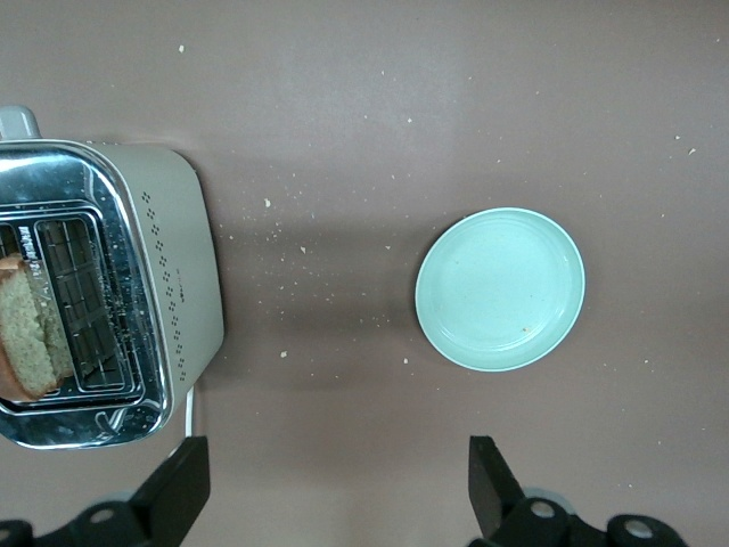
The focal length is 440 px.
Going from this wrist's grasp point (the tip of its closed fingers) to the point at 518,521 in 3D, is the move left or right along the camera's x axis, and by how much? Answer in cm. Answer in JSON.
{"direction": "right", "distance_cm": 4.5}

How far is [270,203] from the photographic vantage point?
49.8 centimetres

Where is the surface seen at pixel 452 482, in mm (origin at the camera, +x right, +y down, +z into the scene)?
(116, 281, 606)

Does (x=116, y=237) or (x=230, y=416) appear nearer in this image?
(x=116, y=237)

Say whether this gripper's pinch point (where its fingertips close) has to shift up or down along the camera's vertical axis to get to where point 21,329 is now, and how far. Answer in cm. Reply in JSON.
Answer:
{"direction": "up", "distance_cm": 2.6}

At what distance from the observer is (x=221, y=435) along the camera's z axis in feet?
1.88

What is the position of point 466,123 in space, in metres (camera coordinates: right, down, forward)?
(0.108, -0.170, 0.482)

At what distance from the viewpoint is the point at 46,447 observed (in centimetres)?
36.3

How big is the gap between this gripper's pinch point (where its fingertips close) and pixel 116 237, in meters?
0.25

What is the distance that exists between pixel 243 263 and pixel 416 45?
0.30 meters

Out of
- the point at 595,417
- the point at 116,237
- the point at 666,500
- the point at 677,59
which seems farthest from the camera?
the point at 666,500

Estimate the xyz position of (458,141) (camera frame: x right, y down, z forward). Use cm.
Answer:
(10.0, -15.1, 48.7)

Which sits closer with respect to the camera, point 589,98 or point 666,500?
point 589,98

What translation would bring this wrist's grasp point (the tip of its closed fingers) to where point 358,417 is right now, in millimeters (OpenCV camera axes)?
(-3, 119, 410)

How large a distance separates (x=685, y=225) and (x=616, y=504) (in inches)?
15.78

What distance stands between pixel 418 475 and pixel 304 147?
1.481ft

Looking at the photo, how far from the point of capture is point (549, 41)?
463mm

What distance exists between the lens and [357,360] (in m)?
0.55

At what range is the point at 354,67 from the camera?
1.522ft

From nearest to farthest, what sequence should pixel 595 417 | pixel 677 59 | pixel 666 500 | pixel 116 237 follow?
pixel 116 237
pixel 677 59
pixel 595 417
pixel 666 500

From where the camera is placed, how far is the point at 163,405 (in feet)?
1.20

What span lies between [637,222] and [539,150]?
0.15 meters

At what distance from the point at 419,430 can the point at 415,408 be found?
0.03 metres

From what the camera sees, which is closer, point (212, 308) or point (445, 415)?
point (212, 308)

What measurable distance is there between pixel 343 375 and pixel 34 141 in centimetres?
38.9

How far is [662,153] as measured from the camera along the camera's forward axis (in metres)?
0.50

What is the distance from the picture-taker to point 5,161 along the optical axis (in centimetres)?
30.3
